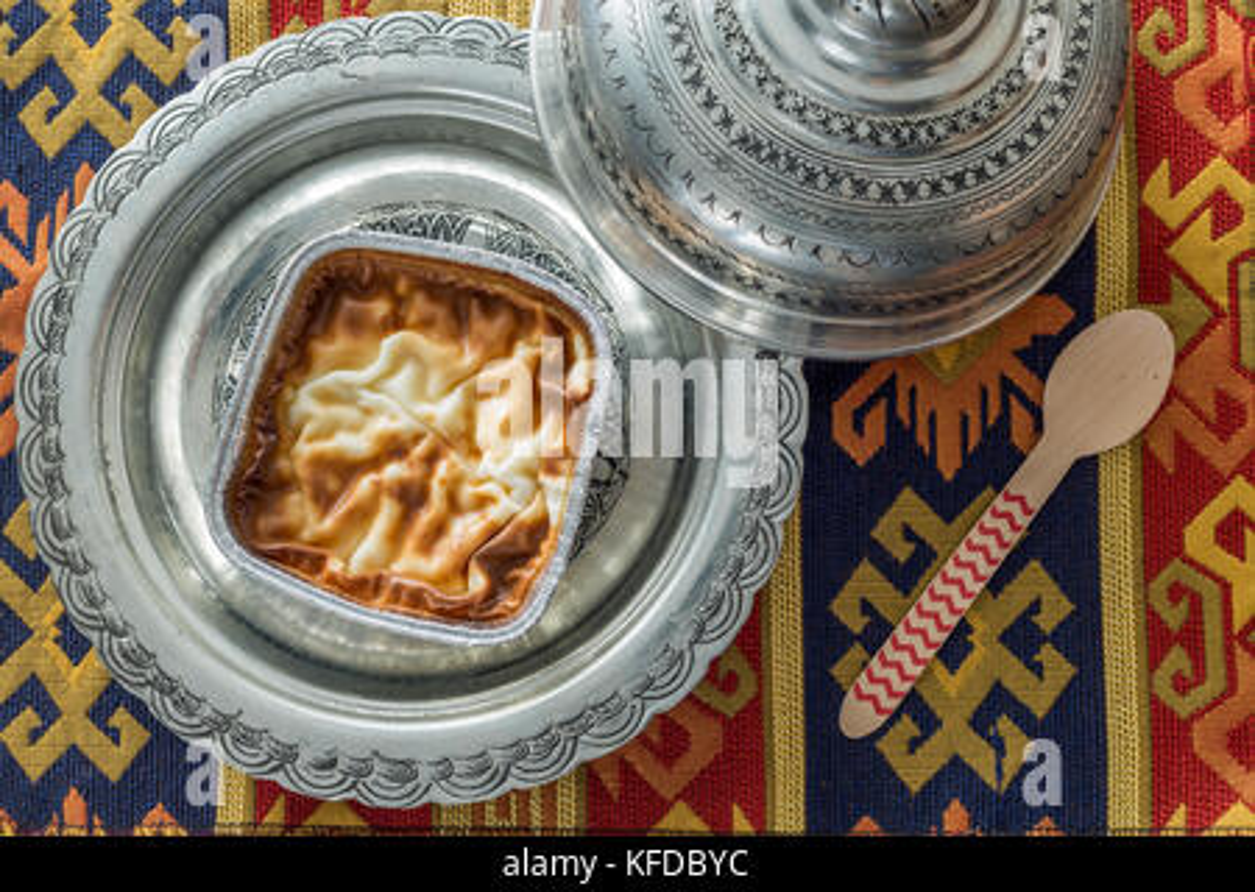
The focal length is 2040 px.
width of the browned pudding top? Say it as you would aloud.
eleven centimetres
width of the silver serving plate at (191, 344)? Say it as you would aloud.
twenty-three centimetres
The wooden spoon — how long is it? Say it as you would aloud.
seventeen centimetres
